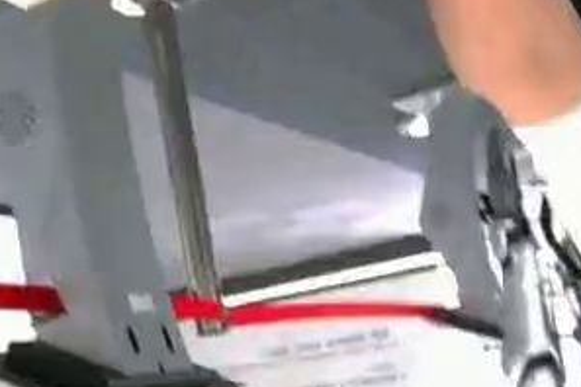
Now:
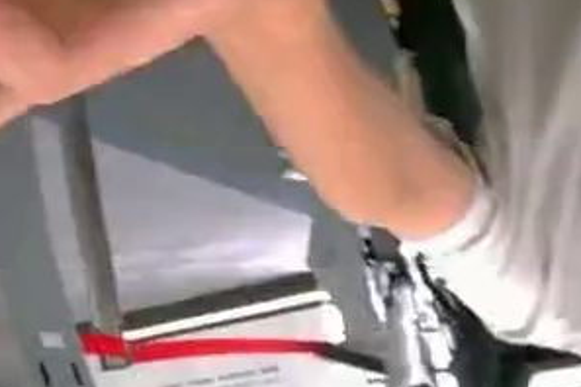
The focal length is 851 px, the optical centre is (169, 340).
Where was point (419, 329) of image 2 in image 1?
[542, 293]
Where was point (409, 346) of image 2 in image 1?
[530, 312]
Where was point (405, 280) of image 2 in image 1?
[527, 240]
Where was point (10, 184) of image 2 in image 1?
[100, 143]
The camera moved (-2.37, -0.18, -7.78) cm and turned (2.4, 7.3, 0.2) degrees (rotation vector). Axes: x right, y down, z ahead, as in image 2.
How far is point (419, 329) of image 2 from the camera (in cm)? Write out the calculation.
Match in image 1: (542, 293)
Lens distortion: small
Without the rotation = (542, 293) rotated by (-2.4, -7.3, -0.2) degrees = (418, 329)
Shift in x = 418 - 419 = -1 px, too small to triangulate
Depth by eye: about 190.4 cm
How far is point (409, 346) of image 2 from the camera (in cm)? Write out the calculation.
Match in image 1: (530, 312)
Lens distortion: small
Without the rotation = (530, 312) rotated by (-2.4, -7.3, -0.2) degrees = (408, 347)
Shift in x = 408 - 409 = -1 px, too small to triangulate
Depth by eye: about 190.2 cm
